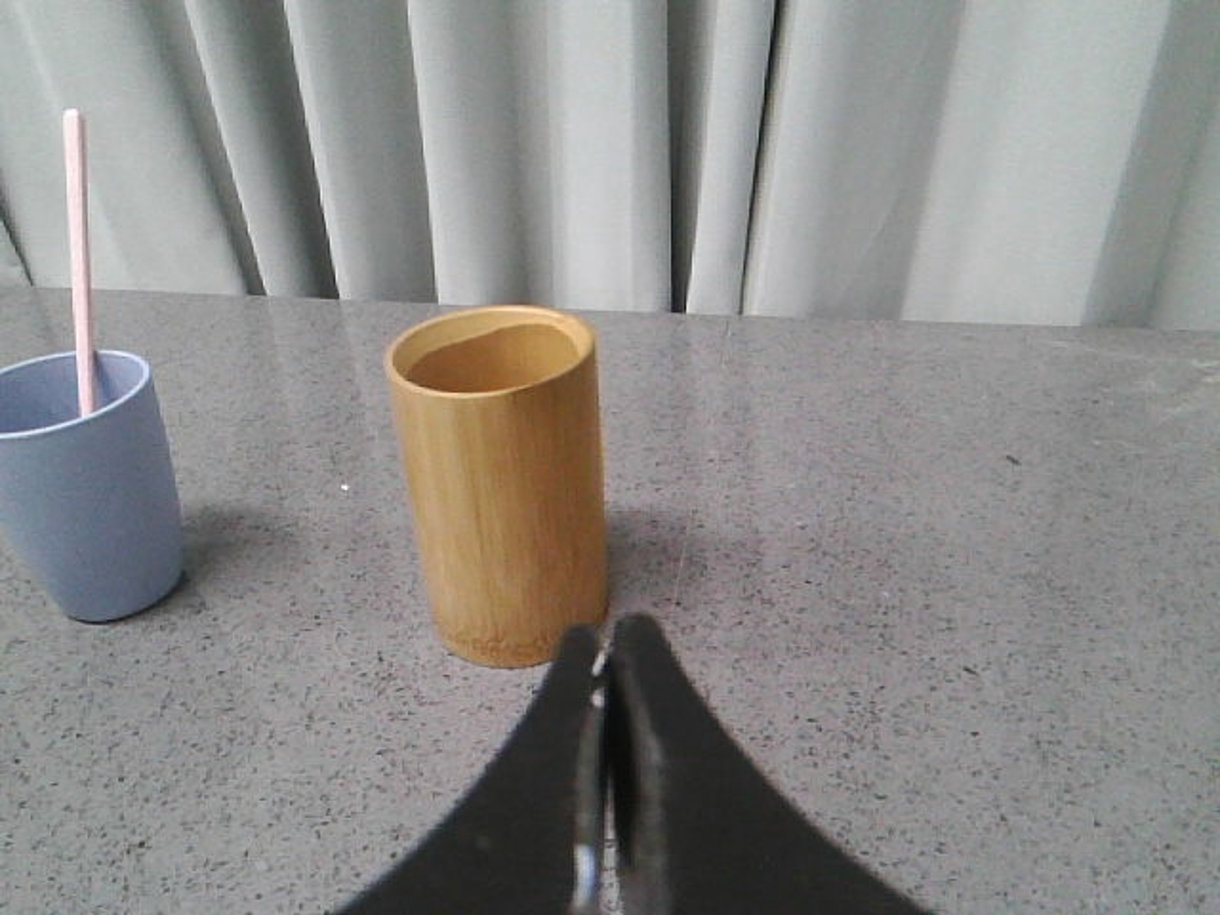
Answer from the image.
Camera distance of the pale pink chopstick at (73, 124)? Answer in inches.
16.1 inches
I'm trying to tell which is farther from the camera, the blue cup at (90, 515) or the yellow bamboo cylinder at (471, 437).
the blue cup
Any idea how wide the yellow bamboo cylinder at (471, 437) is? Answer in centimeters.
7.3 centimeters
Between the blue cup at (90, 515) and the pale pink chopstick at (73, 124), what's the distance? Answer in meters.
0.170 meters
